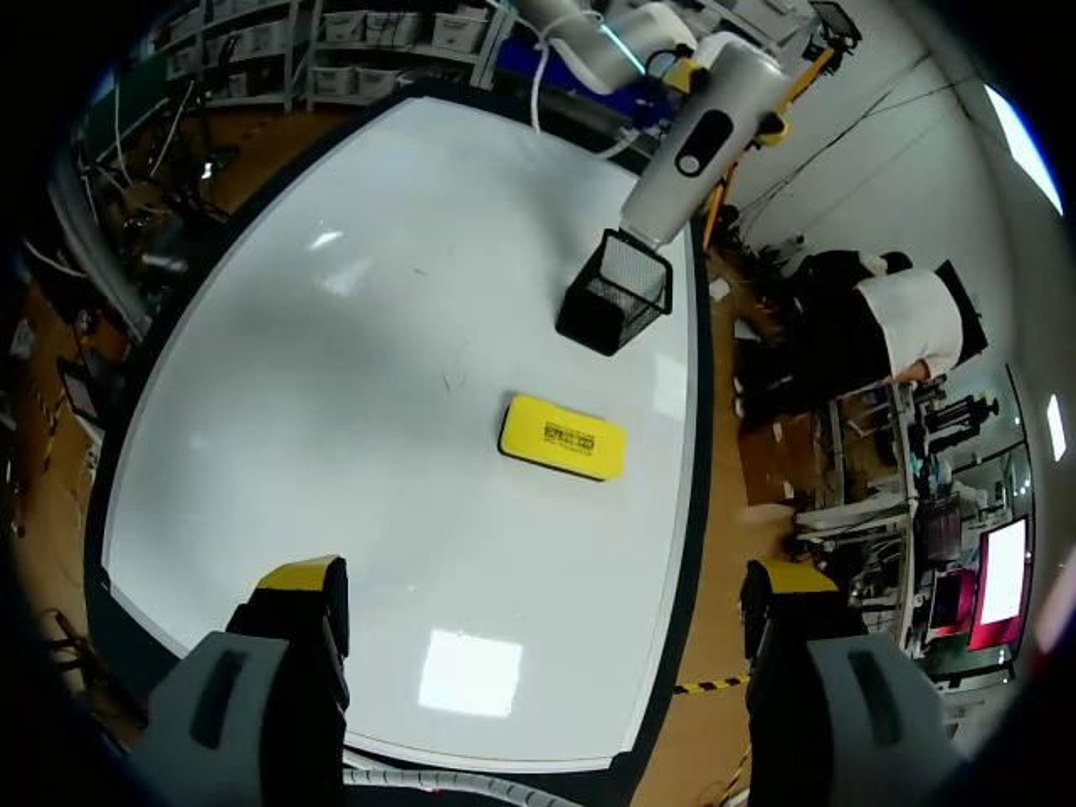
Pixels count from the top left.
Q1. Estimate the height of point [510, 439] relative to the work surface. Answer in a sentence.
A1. Its height is 0.022 m.

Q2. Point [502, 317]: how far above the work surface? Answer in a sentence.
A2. Its height is 0.000 m.

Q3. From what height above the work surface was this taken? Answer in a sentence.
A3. It's 0.290 m up.

